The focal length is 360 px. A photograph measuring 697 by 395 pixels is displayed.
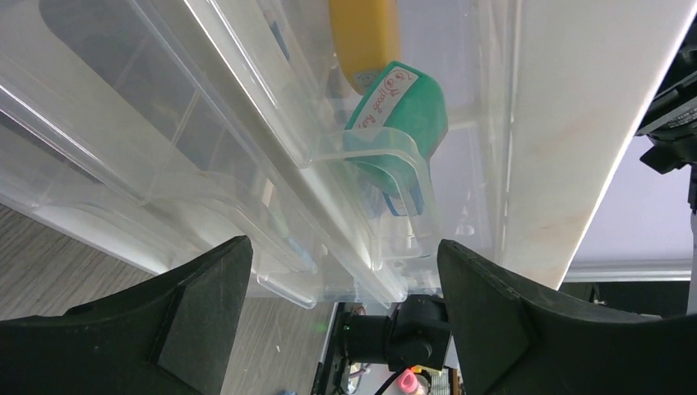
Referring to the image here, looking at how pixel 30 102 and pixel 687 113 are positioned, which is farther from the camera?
pixel 687 113

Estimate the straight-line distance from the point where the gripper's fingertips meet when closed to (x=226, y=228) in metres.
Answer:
0.05

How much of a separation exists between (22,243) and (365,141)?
15.8 cm

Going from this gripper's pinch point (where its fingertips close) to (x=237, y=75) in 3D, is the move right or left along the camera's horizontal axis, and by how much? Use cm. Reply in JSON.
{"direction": "left", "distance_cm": 2.1}

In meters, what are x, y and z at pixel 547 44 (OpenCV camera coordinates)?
(0.039, -0.030, 0.069)

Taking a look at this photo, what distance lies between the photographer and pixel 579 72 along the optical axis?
0.07m

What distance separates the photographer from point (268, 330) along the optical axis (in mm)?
330

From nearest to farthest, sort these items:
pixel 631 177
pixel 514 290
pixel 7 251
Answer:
pixel 514 290
pixel 7 251
pixel 631 177

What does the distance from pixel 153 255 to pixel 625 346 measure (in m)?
0.23

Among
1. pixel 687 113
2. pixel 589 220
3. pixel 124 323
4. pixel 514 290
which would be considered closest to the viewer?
pixel 124 323

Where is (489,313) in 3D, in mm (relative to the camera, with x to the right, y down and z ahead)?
(37, 30, 92)

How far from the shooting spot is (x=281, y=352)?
348 mm

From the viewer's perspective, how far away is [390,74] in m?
0.12

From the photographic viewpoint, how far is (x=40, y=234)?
0.16m

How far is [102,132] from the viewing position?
108 mm

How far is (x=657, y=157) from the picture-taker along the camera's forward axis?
334 mm

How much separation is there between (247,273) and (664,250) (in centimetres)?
87.1

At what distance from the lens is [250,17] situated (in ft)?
0.27

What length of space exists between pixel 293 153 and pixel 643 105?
3.33 inches

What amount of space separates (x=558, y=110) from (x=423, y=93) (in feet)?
0.14

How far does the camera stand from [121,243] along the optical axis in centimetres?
19.2

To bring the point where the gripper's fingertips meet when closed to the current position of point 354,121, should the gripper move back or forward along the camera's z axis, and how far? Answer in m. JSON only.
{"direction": "back", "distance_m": 0.029}

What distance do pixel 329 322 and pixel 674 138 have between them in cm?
40.6

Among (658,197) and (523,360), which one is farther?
(658,197)

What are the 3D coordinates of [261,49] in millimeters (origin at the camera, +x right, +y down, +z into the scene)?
(-21, -36, 86)

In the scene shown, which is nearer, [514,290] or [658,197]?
[514,290]

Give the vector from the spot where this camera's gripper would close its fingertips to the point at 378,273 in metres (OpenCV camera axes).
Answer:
(0.018, 0.019, 0.029)
